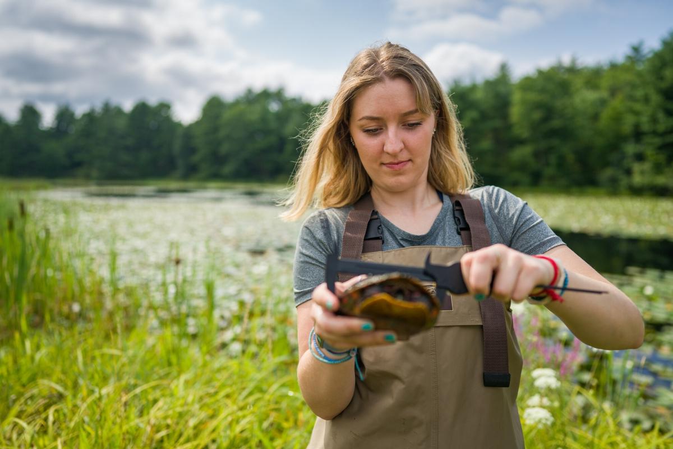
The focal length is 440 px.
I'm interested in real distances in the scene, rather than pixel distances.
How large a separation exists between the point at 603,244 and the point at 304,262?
31.9 ft

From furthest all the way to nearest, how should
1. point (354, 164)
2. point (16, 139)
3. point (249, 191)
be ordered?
1. point (16, 139)
2. point (249, 191)
3. point (354, 164)

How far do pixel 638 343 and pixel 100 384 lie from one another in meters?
2.44

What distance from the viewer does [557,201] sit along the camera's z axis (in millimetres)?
19984

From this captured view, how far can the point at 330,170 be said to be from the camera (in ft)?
5.82

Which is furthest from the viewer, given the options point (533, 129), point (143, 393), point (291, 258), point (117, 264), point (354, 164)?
point (533, 129)

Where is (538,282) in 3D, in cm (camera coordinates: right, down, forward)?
(46, 13, 100)

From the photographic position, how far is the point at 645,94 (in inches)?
1083

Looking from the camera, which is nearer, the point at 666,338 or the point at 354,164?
the point at 354,164

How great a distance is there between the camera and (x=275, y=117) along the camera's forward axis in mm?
56281

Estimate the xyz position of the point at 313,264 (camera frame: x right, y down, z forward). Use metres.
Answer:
(-0.07, 0.13, 1.46)

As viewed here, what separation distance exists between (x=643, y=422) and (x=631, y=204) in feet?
59.2

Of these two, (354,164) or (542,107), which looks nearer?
(354,164)

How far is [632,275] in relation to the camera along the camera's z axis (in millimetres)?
6695

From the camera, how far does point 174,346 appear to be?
327 centimetres

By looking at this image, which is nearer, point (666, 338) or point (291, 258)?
point (666, 338)

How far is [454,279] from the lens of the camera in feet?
3.21

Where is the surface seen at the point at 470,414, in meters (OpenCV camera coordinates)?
(0.40, 0.57, 1.33)

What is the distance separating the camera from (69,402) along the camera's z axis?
7.43 feet

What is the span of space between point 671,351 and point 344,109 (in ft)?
14.5

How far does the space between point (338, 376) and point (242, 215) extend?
1252 cm

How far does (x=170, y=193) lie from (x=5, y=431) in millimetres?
24804

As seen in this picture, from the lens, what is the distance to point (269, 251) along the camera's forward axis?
26.2 feet
